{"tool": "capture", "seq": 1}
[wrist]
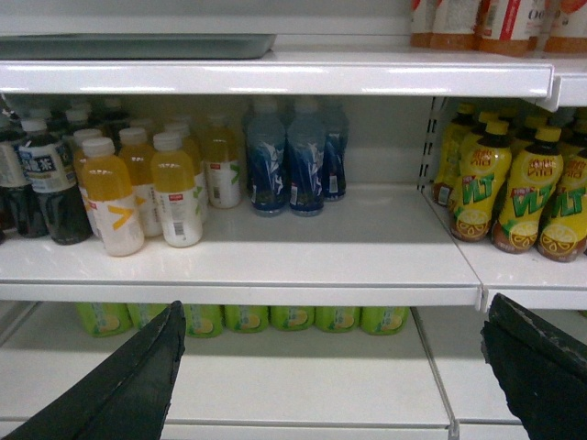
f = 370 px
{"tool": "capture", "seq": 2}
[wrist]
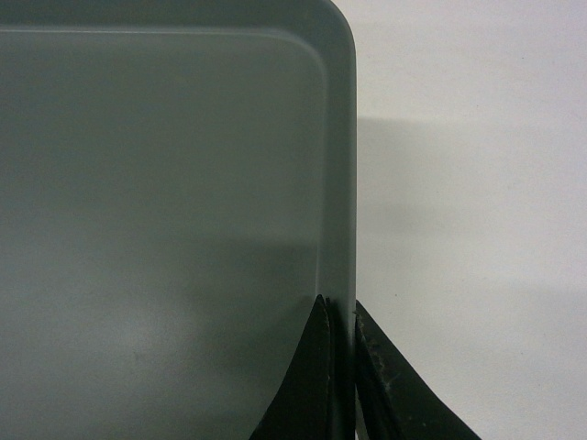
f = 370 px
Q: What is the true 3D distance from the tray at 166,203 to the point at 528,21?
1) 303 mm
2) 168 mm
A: 1)
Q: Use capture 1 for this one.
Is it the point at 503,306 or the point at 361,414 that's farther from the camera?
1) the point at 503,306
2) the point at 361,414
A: 2)
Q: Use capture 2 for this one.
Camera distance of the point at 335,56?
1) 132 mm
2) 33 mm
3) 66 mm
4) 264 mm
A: 1)
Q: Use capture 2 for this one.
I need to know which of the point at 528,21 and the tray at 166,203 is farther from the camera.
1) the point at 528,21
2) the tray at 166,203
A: 1)
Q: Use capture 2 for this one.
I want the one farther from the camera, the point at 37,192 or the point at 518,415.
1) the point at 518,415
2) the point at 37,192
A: 1)
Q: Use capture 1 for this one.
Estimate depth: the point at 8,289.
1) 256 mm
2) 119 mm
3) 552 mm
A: 3)
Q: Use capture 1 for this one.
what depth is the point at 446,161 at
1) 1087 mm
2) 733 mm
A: 2)
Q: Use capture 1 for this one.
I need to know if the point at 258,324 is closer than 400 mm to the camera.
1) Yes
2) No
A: 2)
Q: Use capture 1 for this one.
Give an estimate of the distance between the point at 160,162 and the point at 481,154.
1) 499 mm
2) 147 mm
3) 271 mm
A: 1)
